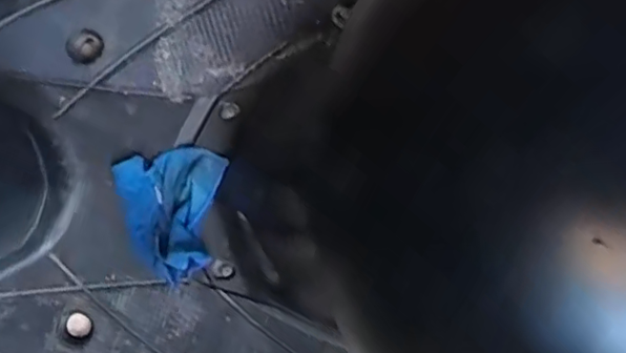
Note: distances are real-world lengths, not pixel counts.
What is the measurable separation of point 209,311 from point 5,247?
0.182 meters

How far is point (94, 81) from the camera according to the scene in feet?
1.869

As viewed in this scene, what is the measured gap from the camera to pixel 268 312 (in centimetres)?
54.6

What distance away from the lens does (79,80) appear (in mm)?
570

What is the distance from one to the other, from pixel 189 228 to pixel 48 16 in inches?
9.28

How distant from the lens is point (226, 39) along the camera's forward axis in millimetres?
568

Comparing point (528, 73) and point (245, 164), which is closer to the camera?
point (528, 73)

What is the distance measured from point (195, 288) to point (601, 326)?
1.418 feet

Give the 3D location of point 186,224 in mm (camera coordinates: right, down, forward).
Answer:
(-113, 43, 551)

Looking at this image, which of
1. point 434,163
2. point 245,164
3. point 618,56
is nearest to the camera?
point 618,56

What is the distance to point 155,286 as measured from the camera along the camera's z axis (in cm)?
56.3

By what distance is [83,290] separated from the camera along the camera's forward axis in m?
0.562

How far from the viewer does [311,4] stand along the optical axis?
21.75 inches

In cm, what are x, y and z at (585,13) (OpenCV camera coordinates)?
(10.4, -6.2, 23.5)

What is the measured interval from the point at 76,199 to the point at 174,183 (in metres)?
0.090

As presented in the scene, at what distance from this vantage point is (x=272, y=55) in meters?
0.558

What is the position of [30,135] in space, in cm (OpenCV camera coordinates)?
(-25.2, -3.7, 55.2)

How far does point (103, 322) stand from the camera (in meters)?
0.562

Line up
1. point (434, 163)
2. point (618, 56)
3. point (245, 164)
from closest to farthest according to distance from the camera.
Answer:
1. point (618, 56)
2. point (434, 163)
3. point (245, 164)

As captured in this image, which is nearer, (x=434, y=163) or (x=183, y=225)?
(x=434, y=163)

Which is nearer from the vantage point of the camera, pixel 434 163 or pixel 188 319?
pixel 434 163

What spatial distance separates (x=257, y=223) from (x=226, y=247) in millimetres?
70

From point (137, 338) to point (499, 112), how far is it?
1.407 ft
